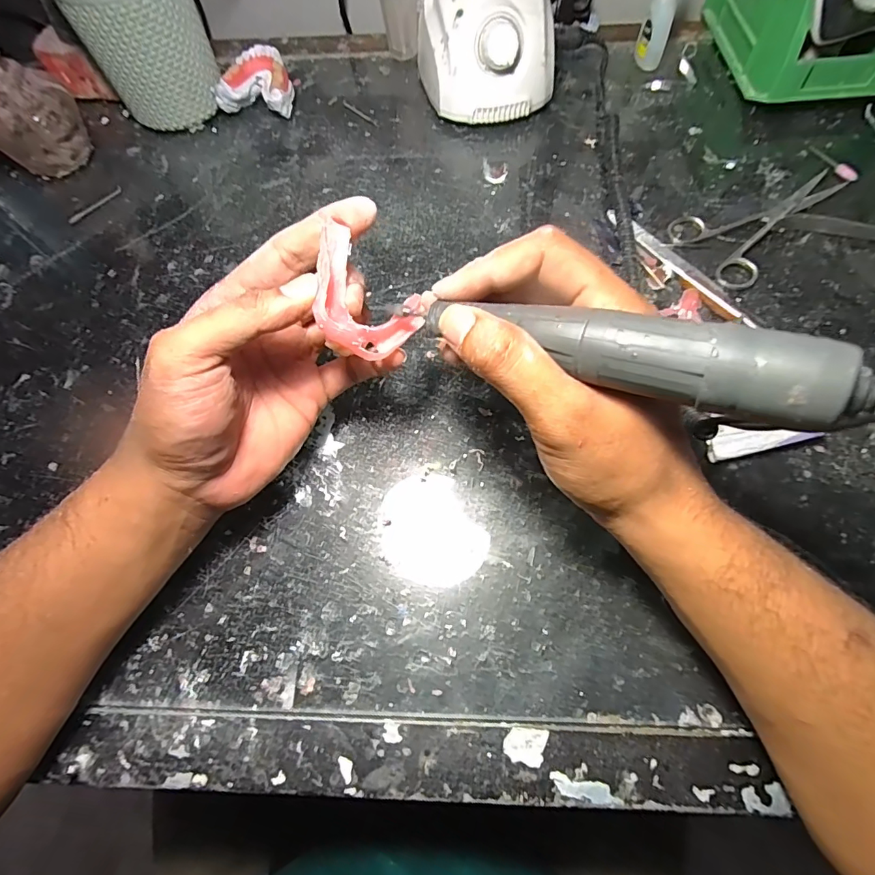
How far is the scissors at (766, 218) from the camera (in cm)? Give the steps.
Edges: (669, 244), (849, 182)
True size across the line of sight ≈ 14.1 cm
Apparent size = √((849 − 669)² + (244 − 182)²) = 190 px
Focal length ≈ 460 px
Distance from the camera = focal length × true size ÷ apparent size = 460 × 14.1 ÷ 190 = 34.1 cm
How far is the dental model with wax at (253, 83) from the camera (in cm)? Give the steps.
Edges: (215, 90), (294, 90)
True size across the line of sight ≈ 7.1 cm
Apparent size = 294 − 215 = 79 px
Distance from the camera = focal length × true size ÷ apparent size = 460 × 7.1 ÷ 79 = 41.3 cm
